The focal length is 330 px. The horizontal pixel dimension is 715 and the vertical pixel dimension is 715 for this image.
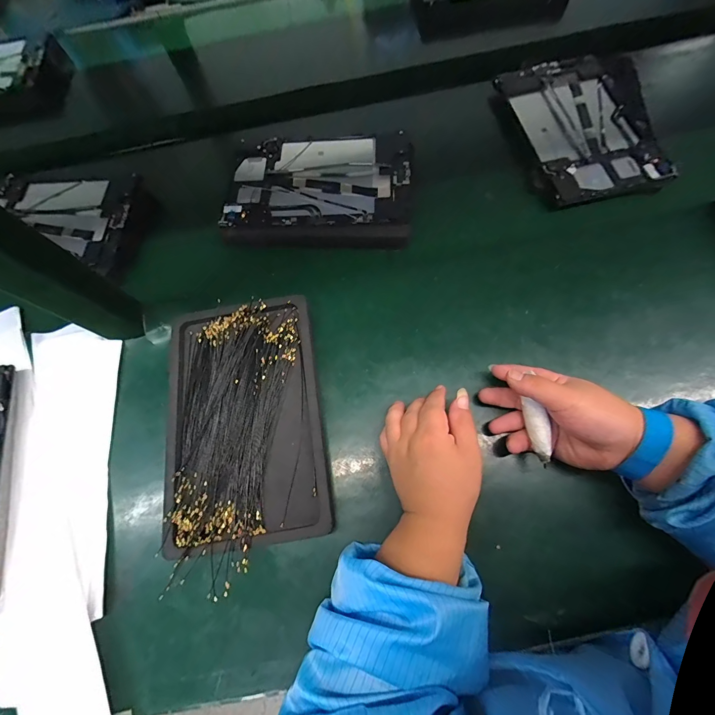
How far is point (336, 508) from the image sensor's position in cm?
31.9

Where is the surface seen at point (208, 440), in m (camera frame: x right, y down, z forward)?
(-0.149, 0.083, 0.331)

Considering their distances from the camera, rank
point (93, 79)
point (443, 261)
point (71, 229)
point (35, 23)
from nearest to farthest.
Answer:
point (443, 261)
point (71, 229)
point (35, 23)
point (93, 79)

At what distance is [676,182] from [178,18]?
0.894m

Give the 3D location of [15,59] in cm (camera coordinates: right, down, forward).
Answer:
(-59.5, -51.9, 57.4)

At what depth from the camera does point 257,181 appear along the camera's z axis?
0.441m

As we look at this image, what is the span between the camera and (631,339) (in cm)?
34.5

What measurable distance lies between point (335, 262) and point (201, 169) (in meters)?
0.292

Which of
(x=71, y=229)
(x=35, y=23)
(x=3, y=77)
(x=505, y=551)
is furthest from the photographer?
(x=35, y=23)

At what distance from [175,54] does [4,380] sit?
0.739m

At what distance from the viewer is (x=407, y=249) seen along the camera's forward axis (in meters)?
0.407

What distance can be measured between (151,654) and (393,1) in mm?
1572

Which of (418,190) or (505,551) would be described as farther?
(418,190)

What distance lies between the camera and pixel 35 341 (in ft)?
1.304

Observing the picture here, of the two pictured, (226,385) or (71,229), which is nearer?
(226,385)

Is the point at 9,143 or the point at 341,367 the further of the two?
the point at 9,143

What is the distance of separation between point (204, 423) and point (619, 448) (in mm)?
371

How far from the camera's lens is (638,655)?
0.211m

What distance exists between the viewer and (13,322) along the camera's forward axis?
0.415m

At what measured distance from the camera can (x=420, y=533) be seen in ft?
0.823

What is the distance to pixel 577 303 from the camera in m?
0.364

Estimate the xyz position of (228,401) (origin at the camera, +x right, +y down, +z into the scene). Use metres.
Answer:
(-0.134, 0.046, 0.343)

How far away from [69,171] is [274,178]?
31.7cm
